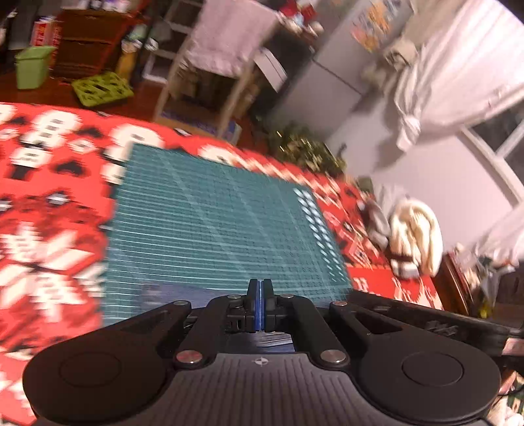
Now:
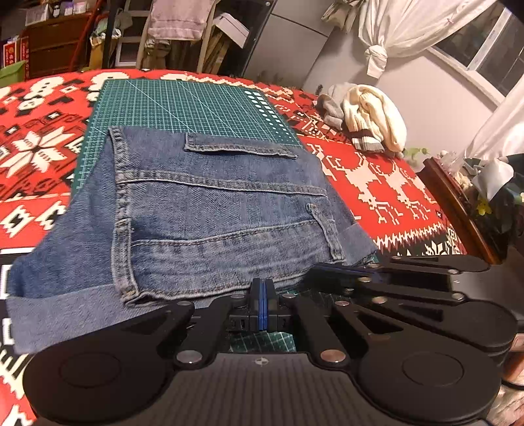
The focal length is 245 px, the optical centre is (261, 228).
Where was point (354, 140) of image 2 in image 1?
[393, 262]
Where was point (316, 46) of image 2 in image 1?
[349, 102]
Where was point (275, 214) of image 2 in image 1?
hidden
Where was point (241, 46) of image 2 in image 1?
[277, 90]
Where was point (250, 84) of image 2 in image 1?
[298, 174]
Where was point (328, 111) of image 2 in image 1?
[375, 226]
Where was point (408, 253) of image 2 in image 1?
hidden
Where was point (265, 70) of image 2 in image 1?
[294, 120]
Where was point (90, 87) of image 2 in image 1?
[112, 153]
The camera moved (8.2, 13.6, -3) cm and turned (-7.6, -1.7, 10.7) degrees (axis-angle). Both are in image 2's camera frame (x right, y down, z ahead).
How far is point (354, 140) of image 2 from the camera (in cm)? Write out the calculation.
In image 1: (393, 262)
Lens distortion: too large to triangulate
Depth ≈ 43.2 cm
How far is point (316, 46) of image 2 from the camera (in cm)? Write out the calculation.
In image 1: (349, 102)
Lens distortion: too large to triangulate
Depth ≈ 138.9 cm
